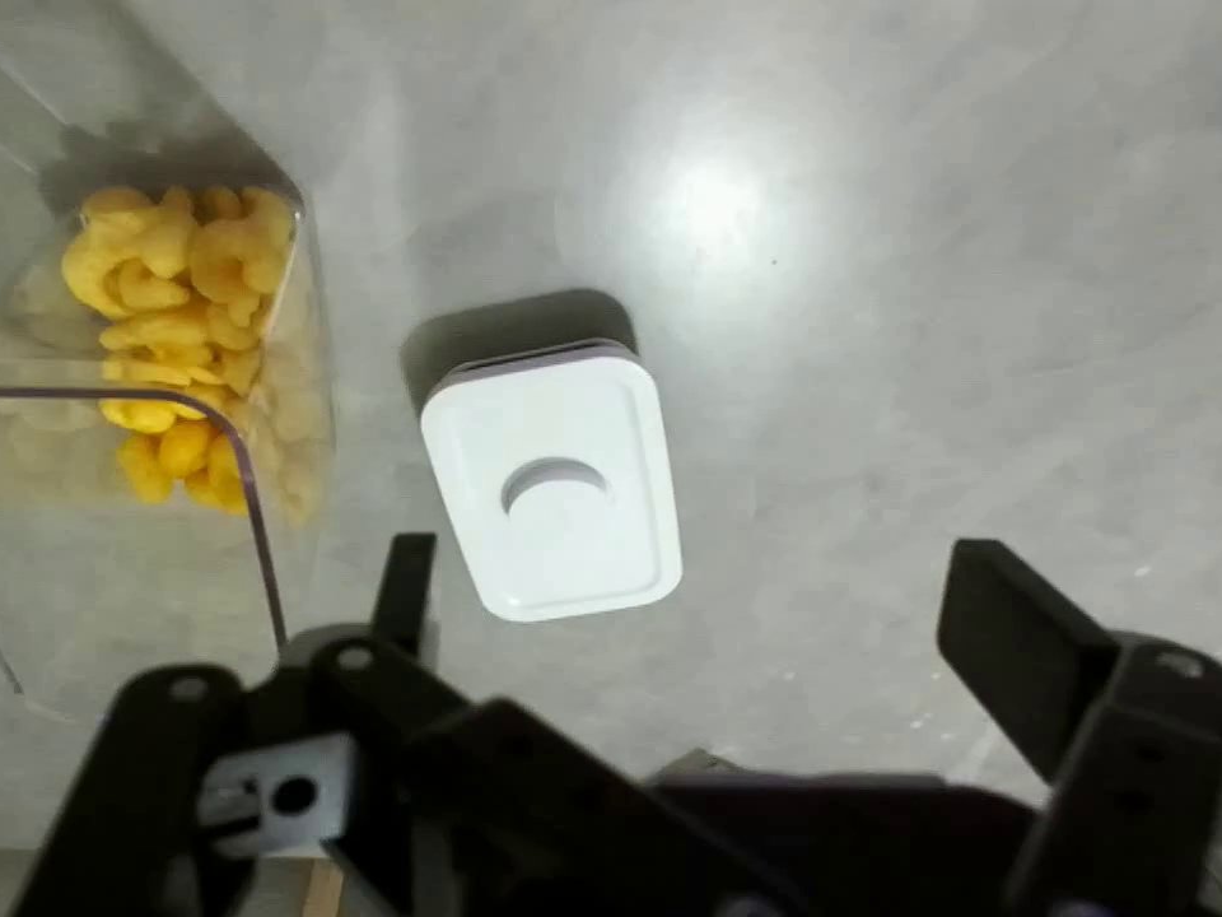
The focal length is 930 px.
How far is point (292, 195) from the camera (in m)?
0.37
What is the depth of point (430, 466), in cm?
46.9
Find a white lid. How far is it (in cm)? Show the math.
Position in the image: (542, 428)
Edge pixels: (446, 504), (669, 463)
Span in the image = √((669 - 446)² + (504 - 463)²) = 227 px
True span ≈ 10.5 cm
Distance = focal length × true span / span in the image = 930 × 10.5 / 227 = 43.0 cm
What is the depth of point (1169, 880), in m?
0.07
